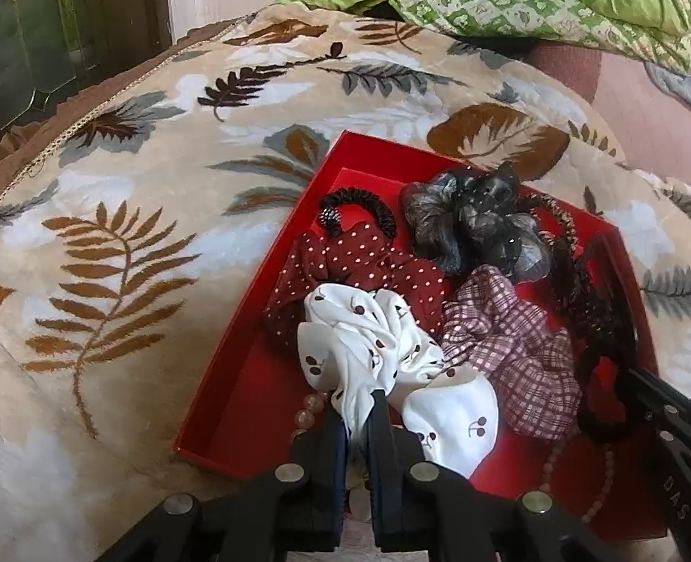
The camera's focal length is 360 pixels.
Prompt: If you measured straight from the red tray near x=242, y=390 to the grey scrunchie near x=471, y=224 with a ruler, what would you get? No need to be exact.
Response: Roughly 0.15 m.

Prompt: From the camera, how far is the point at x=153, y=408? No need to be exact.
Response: Somewhere near 0.14 m.

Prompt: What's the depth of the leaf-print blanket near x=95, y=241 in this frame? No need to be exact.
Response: It's 0.21 m away.

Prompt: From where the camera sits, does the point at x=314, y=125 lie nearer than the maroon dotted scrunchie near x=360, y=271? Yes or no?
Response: no

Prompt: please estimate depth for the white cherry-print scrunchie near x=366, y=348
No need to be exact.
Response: Around 0.12 m.

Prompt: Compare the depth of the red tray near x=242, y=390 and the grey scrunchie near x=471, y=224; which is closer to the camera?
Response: The red tray, it seems.

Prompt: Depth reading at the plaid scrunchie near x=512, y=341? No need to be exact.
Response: About 0.16 m.

